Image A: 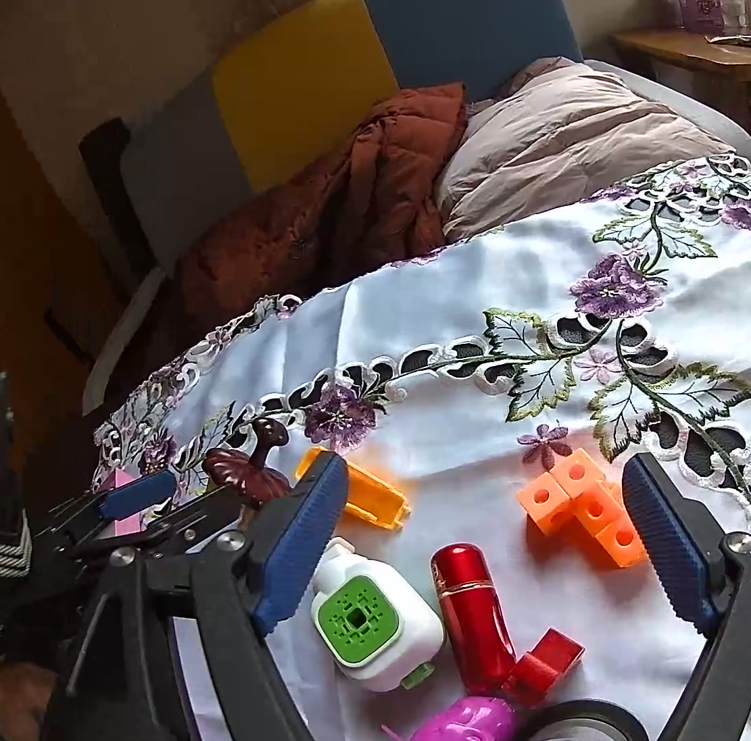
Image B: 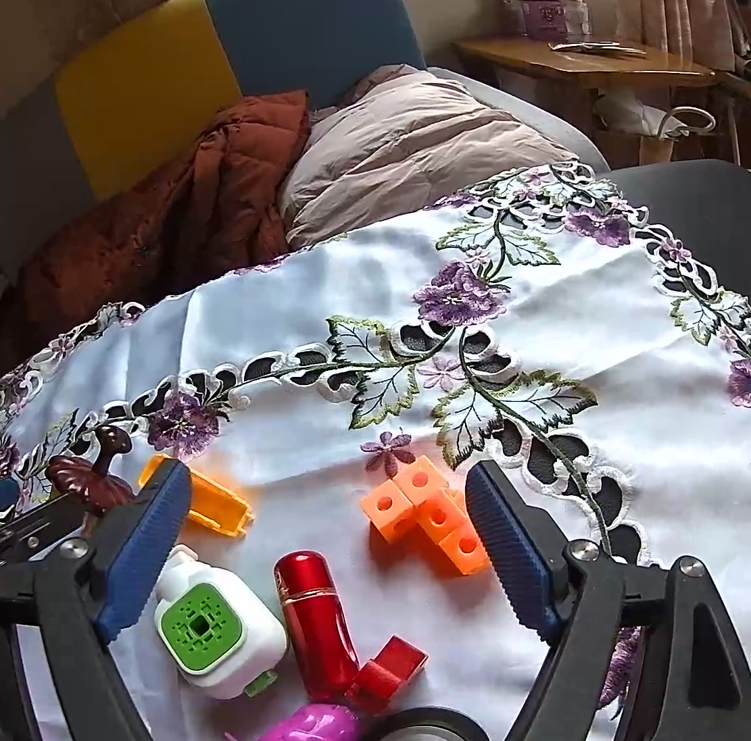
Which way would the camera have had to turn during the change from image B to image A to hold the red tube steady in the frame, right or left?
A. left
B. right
B
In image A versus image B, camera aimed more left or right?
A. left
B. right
A
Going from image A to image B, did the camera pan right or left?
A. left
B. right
B
